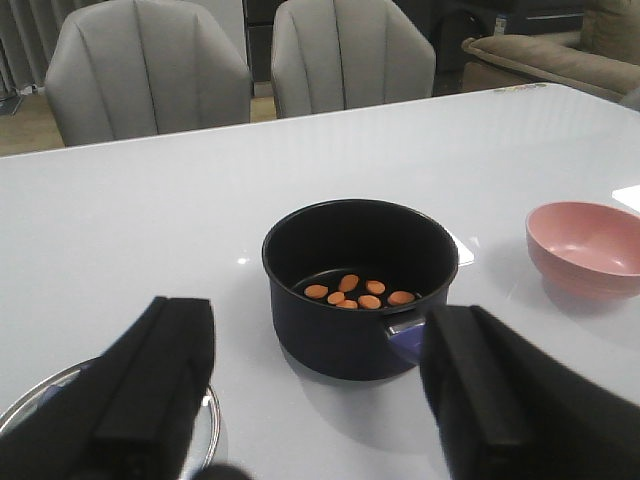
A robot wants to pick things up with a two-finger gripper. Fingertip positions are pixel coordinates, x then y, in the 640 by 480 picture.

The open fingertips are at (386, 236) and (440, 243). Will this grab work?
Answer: No

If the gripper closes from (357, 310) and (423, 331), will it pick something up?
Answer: No

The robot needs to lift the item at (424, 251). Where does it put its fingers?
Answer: [[249, 317], [297, 289]]

